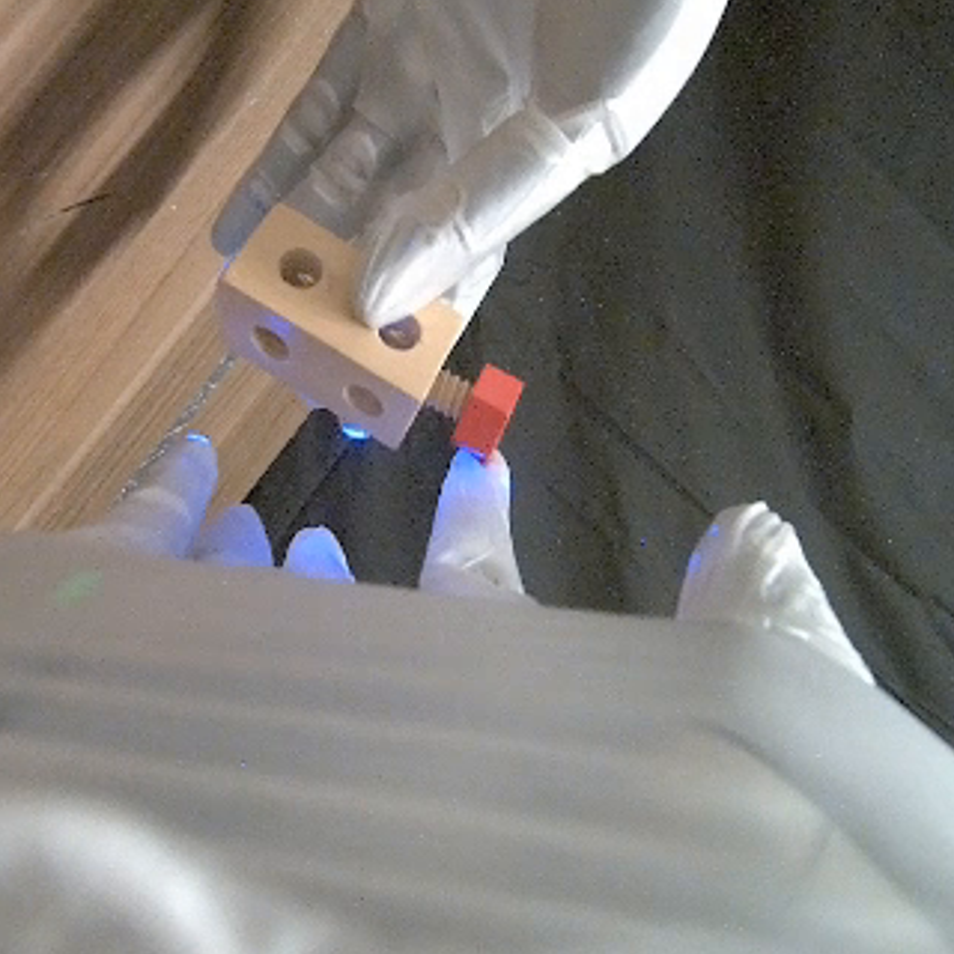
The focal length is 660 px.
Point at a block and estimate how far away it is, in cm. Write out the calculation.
Pixel: (338, 311)
Edges: (231, 264), (432, 388)
Apparent span = √((432 - 231)² + (388 - 264)²) = 236 px
True span ≈ 6.3 cm
Distance from the camera = focal length · true span / apparent span = 660 · 6.3 / 236 = 17.6 cm
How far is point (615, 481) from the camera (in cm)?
70.5
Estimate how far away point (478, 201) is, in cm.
18.0
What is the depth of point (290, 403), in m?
0.614
